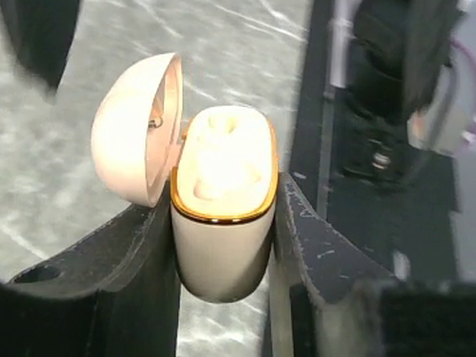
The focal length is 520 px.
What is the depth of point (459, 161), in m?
0.507
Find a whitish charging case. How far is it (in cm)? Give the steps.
Pixel: (220, 164)
Edge pixels: (124, 71), (268, 256)
Span in pixels = √((268 - 124)² + (256 - 71)²) = 234 px
Real span ≈ 5.2 cm
Depth = focal length × real span / span in pixels = 520 × 5.2 / 234 = 11.6 cm
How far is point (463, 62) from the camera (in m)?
0.620
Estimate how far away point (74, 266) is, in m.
0.080
